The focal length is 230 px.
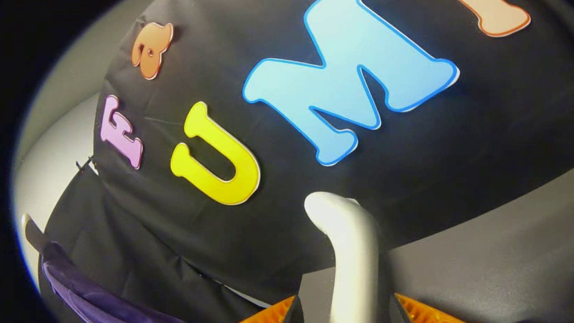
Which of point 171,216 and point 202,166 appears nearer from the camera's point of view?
point 202,166

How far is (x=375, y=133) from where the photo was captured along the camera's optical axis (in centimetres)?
40.7

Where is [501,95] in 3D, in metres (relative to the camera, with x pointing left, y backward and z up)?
(-0.345, -0.243, 0.160)

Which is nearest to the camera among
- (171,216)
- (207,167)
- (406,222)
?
(406,222)

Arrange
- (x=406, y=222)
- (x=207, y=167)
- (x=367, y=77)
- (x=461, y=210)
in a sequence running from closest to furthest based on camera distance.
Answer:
(x=367, y=77) → (x=461, y=210) → (x=406, y=222) → (x=207, y=167)

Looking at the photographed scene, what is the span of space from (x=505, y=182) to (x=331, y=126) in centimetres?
40.3

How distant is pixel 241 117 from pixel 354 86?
10.64 inches

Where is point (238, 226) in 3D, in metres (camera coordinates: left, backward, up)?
(0.169, -0.721, -0.239)

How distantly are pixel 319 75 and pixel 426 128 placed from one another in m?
0.224

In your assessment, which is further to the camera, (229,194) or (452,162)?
(229,194)

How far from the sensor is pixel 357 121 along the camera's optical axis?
16.16 inches

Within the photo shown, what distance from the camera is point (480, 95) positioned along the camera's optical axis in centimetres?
26.8

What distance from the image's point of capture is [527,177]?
27.7 centimetres

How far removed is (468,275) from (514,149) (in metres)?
0.367

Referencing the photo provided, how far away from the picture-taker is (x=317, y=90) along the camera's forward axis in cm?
41.0

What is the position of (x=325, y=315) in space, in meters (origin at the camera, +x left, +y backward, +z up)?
(-0.035, -0.206, -0.206)

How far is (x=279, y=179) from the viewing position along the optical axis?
572 mm

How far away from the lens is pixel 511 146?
10.86 inches

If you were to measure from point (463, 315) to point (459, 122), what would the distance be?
361 millimetres

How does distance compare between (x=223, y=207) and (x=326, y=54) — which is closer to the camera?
(x=326, y=54)

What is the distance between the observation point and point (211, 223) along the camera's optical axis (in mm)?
761

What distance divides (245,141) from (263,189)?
0.519 feet

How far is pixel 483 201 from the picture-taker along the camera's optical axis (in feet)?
1.181
